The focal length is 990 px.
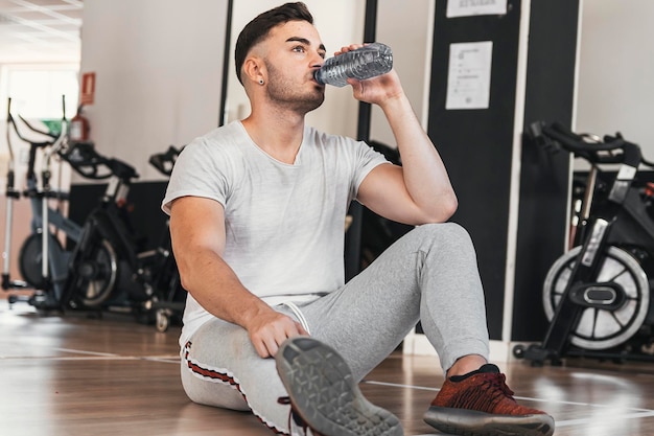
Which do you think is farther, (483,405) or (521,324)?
(521,324)

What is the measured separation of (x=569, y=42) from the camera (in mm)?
4207

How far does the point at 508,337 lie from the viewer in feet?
13.0

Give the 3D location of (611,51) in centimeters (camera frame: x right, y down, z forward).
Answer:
(140, -81, 487)

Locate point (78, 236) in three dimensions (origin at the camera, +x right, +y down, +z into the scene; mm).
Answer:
(-1572, 119, 6289)

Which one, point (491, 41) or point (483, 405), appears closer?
point (483, 405)

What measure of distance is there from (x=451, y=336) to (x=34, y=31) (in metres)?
8.73

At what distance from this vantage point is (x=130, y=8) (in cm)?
666

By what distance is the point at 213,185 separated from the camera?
1759mm

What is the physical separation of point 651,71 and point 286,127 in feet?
10.9

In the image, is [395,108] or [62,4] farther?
[62,4]

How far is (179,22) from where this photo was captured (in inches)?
249

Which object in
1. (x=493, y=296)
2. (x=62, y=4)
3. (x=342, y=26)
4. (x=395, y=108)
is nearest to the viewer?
(x=395, y=108)

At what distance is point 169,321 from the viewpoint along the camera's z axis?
4992mm

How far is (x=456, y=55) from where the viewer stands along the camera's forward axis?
413 cm

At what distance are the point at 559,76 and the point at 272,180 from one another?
2.61m

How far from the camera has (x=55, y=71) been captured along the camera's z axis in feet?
36.7

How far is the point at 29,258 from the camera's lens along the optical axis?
6250mm

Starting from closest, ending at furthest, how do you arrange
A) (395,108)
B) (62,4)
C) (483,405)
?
(483,405)
(395,108)
(62,4)

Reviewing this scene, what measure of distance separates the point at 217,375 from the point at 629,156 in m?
2.63

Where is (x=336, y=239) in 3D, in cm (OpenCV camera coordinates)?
(2, 4, 193)

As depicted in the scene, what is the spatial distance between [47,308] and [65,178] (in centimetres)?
379

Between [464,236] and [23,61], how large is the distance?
33.8 feet
